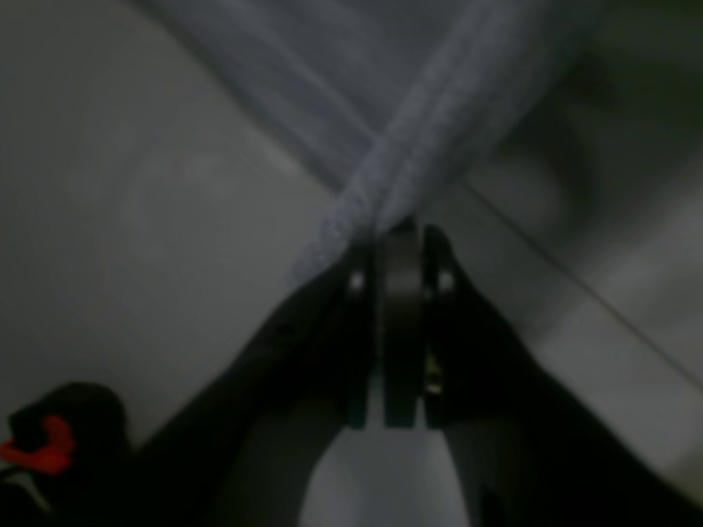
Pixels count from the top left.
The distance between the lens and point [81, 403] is 0.269 m.
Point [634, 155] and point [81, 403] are 0.287 m apart.
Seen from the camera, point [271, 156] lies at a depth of 0.169 m.
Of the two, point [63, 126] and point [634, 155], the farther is point [63, 126].
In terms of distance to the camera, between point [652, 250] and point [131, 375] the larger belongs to point [131, 375].
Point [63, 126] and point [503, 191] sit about 0.191 m from each other.
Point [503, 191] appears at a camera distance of 0.144 m.
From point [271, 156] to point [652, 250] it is 0.124 m.
